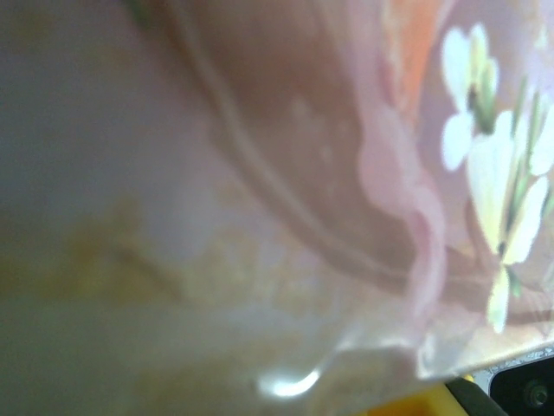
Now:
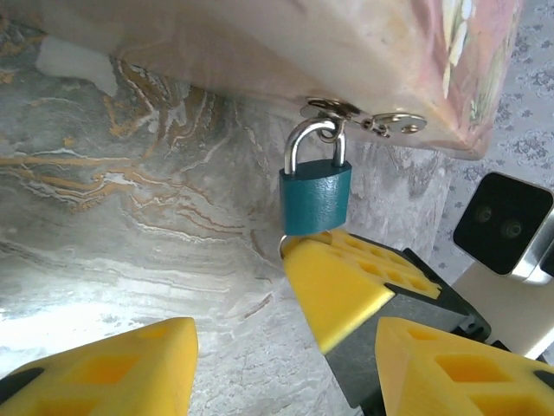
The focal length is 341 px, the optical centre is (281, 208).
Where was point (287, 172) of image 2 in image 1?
moved
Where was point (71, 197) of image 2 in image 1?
out of view
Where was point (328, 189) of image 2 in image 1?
moved
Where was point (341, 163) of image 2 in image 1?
moved
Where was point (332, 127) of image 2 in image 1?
moved
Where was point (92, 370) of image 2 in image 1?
on the gripper
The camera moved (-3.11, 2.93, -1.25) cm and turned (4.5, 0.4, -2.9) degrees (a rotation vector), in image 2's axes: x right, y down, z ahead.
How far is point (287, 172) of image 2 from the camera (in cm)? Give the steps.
In image 1: it moved, so can't triangulate
Estimated depth ≈ 11.7 cm
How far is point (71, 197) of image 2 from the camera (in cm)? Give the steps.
In image 1: out of view, so can't triangulate
Estimated depth ≈ 10.2 cm
